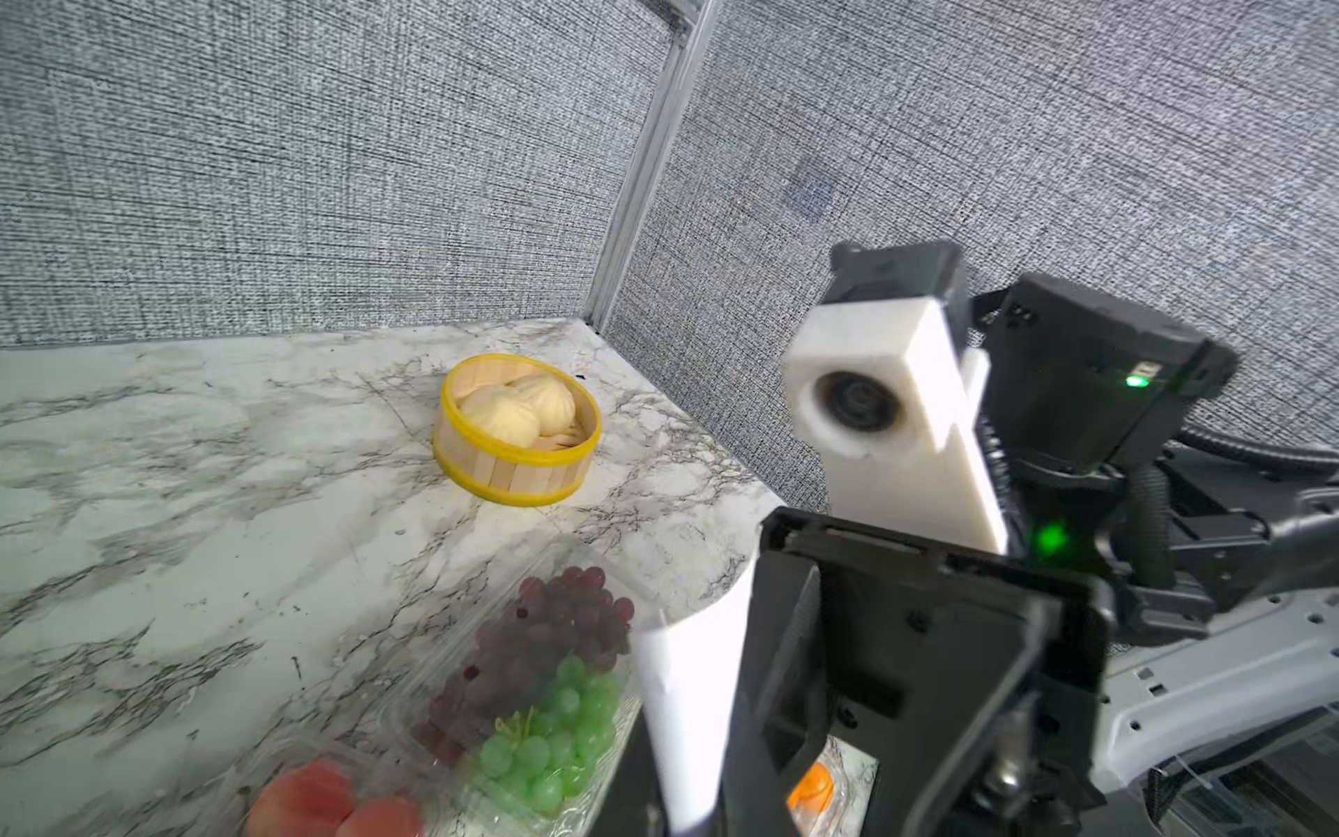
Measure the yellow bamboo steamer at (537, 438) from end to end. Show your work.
Real size: about 14.3 cm
Edges: (440, 406), (590, 456)
Size in the image = sqrt((590 - 440)^2 + (456 - 406)^2) = 158 px
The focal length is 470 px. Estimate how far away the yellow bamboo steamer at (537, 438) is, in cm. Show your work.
Depth = focal length * real size / size in the image = 470 * 14.3 / 158 = 42.5 cm
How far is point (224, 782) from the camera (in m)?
0.241
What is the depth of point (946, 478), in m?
0.120
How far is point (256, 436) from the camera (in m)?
0.385
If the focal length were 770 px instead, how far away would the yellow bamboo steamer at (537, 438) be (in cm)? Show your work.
Depth = focal length * real size / size in the image = 770 * 14.3 / 158 = 69.7 cm
